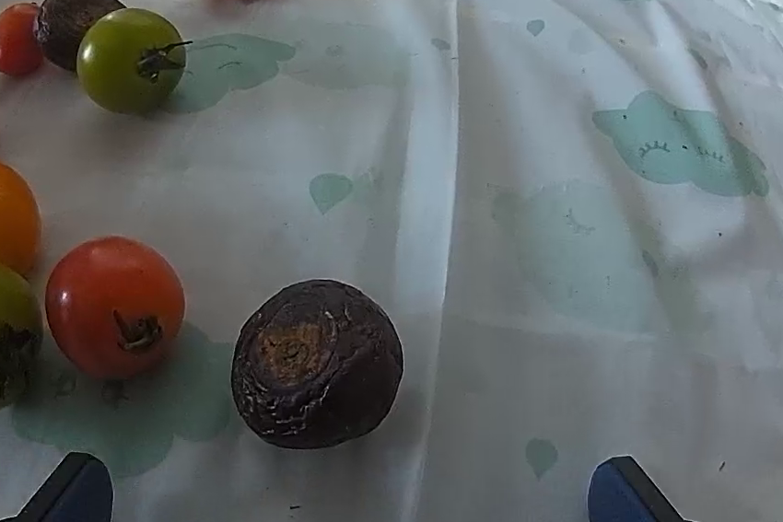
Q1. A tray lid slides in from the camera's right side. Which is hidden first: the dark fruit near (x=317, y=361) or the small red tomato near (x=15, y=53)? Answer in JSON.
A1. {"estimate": "the dark fruit"}

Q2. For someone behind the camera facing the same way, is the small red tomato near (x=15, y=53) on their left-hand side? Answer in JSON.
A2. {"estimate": "yes"}

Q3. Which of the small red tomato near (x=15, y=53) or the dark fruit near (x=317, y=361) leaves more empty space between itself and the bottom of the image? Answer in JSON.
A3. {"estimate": "the small red tomato"}

